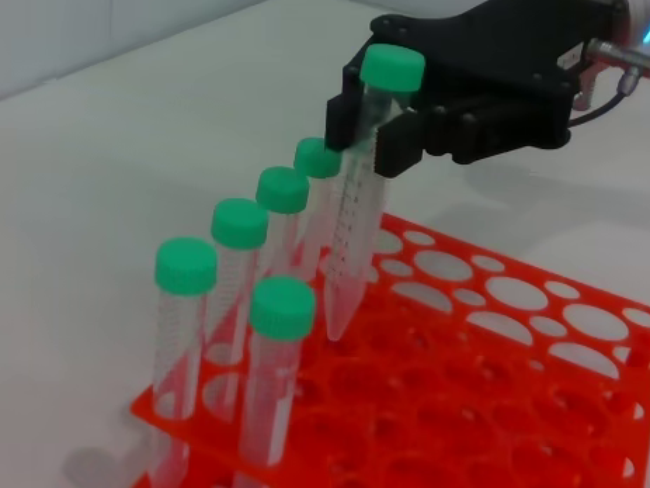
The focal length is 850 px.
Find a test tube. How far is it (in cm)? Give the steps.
Pixel: (390, 69)
Endpoints: (327, 331), (398, 46)
Span in pixels = sqrt((398 - 327)**2 + (331 - 46)**2) = 294 px
Physical span ~ 12.6 cm
Distance = focal length * physical span / span in pixels = 850 * 12.6 / 294 = 36.4 cm
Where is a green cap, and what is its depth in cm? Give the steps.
Pixel: (284, 304)
Endpoints: (251, 308), (315, 308)
Span in pixels = 315 - 251 = 64 px
Physical span ~ 2.0 cm
Distance = focal length * physical span / span in pixels = 850 * 2.0 / 64 = 26.6 cm
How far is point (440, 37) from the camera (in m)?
0.380
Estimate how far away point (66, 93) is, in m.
0.699
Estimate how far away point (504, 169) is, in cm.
67.1
